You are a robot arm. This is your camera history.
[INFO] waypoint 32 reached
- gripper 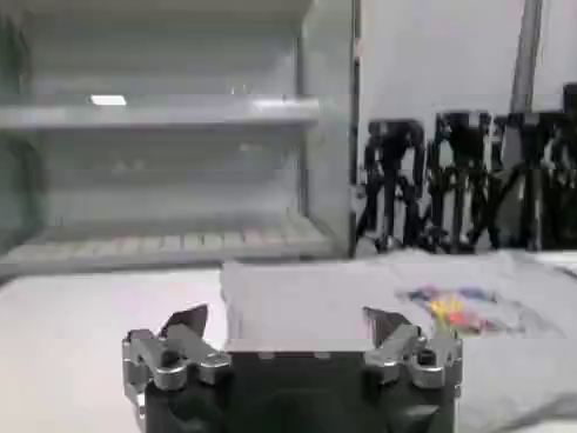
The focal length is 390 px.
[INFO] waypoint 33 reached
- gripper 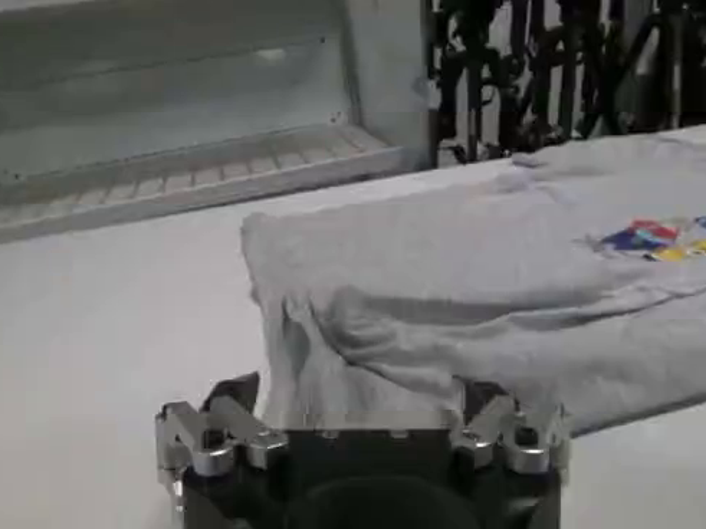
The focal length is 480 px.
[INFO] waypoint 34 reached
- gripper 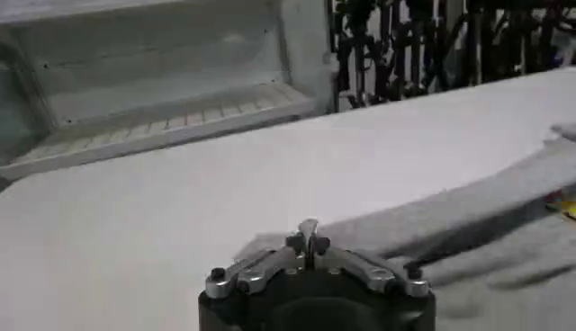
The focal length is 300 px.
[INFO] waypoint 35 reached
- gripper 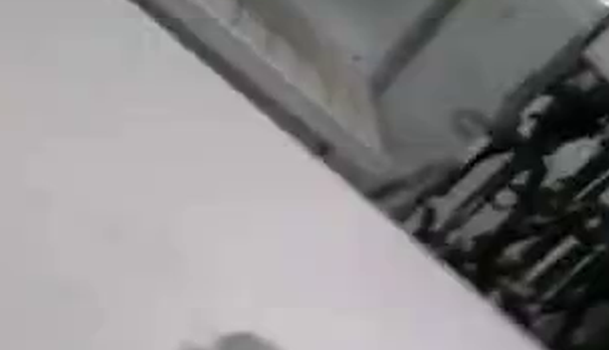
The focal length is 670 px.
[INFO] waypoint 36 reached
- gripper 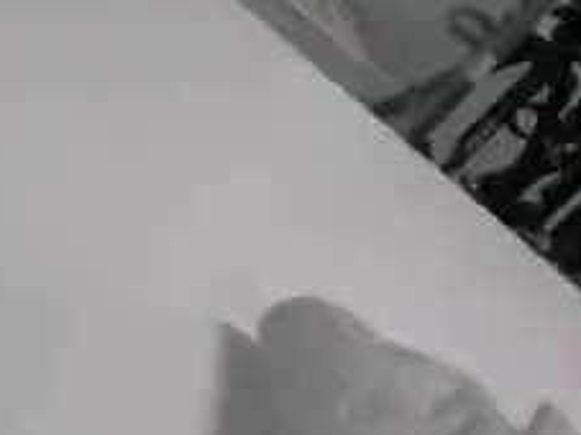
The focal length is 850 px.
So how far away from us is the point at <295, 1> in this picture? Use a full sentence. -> The distance between the lens and the point at <295, 1> is 0.93 metres.
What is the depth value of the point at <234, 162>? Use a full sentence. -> Along the camera's viewing axis, the point at <234, 162> is 0.37 metres out.
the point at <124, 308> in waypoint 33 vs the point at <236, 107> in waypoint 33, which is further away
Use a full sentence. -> Of the point at <124, 308> in waypoint 33 and the point at <236, 107> in waypoint 33, the more distant from the viewpoint is the point at <236, 107> in waypoint 33.
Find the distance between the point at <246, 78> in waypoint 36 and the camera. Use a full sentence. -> Along the camera's viewing axis, the point at <246, 78> in waypoint 36 is 0.46 metres out.
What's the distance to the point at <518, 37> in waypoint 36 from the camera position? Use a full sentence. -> The distance between the lens and the point at <518, 37> in waypoint 36 is 0.84 metres.
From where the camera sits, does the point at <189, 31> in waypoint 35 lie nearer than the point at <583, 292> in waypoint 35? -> yes
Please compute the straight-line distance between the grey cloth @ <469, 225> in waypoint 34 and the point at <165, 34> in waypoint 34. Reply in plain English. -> Straight-line distance, the grey cloth @ <469, 225> in waypoint 34 to the point at <165, 34> in waypoint 34: 1.18 metres.
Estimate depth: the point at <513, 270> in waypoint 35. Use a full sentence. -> Looking through the camera, the point at <513, 270> in waypoint 35 is about 1.26 metres away.
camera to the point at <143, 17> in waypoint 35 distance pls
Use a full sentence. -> The estimated depth of the point at <143, 17> in waypoint 35 from the camera is 0.57 metres.
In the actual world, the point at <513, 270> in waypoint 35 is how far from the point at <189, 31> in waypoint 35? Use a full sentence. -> As the crow flies, the point at <513, 270> in waypoint 35 to the point at <189, 31> in waypoint 35 is 0.75 metres.
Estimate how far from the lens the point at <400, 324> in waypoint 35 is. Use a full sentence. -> The point at <400, 324> in waypoint 35 sits 0.49 metres from the camera.
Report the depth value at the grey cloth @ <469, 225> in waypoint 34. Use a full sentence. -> The camera depth at the grey cloth @ <469, 225> in waypoint 34 is 0.26 metres.
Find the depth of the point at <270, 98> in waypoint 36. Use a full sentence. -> From where the picture was taken, the point at <270, 98> in waypoint 36 is about 0.46 metres away.
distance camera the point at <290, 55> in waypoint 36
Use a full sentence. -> The range from the camera to the point at <290, 55> in waypoint 36 is 0.54 metres.
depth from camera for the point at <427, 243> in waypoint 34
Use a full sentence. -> The point at <427, 243> in waypoint 34 is at a depth of 0.25 metres.
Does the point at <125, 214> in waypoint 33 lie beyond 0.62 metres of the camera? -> yes
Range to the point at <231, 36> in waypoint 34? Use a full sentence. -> The z-distance from the camera to the point at <231, 36> in waypoint 34 is 1.17 metres.
